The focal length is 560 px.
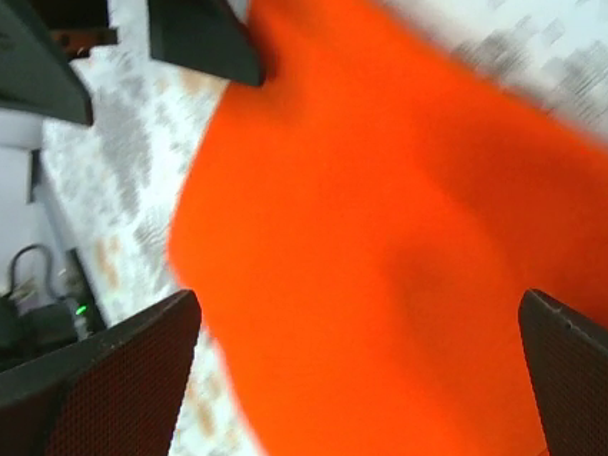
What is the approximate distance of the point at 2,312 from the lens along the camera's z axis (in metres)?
0.60

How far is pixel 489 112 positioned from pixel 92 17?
202 millimetres

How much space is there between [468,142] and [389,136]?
3.6cm

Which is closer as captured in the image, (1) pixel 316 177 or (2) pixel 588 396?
(2) pixel 588 396

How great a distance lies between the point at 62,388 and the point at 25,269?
3.038 feet

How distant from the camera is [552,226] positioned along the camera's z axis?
17.0 centimetres

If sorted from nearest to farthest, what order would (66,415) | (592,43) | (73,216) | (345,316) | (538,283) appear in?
(66,415)
(592,43)
(538,283)
(345,316)
(73,216)

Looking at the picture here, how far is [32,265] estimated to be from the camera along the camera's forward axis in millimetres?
906

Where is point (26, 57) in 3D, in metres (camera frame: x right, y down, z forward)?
(-0.092, -0.057, 0.197)

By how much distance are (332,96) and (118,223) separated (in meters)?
0.37

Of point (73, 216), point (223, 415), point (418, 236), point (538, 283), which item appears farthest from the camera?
point (73, 216)

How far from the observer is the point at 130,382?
109 mm

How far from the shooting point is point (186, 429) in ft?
1.51

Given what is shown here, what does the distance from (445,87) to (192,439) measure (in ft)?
1.20

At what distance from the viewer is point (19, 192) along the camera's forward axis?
0.85 meters

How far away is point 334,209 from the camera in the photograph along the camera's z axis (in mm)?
246

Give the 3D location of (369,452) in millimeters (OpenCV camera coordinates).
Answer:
(30, 102, 252)

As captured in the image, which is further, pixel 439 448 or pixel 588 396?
pixel 439 448

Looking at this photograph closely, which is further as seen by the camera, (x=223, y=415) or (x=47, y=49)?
(x=223, y=415)

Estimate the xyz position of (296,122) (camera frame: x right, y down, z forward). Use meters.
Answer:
(-0.003, -0.048, 0.258)

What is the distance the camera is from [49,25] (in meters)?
0.27

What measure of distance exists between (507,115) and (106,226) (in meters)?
0.48

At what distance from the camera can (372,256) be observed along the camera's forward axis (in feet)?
0.76
